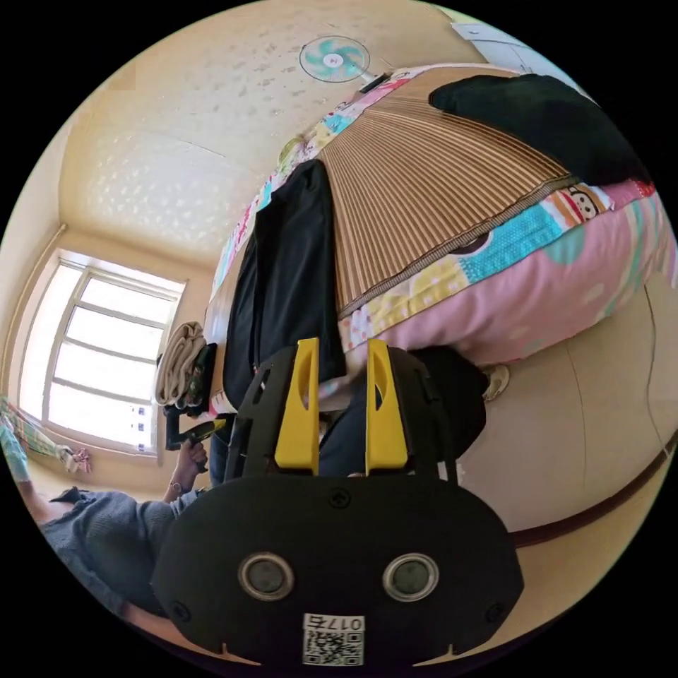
Distance of point (448, 222) from the lens? -> 0.222 m, roughly.
How far is point (200, 194) from where the picture was taken? -> I'd estimate 1.410 m.
Find the depth of point (169, 379). -> The depth is 0.782 m.
Camera-to-point (257, 206) range? -> It's 1.369 m away.
Find how much deeper point (186, 266) is than point (186, 335) in this image. -> Estimated 1.248 m.
what depth is point (249, 305) at -> The camera is 0.698 m from point (249, 305).
how far is point (257, 206) from point (249, 305) in real life -> 1.283 m
